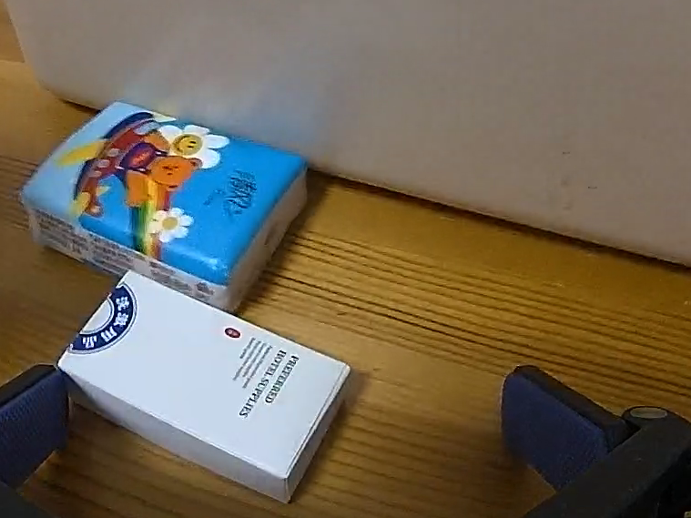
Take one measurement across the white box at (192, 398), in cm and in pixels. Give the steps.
Physical span ≈ 3.4 cm
Endpoints: (170, 452), (229, 314)
Apparent span = √((229 - 170)² + (452 - 314)²) = 150 px
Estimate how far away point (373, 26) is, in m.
0.144
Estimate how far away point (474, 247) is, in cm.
18.4
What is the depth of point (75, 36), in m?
0.187
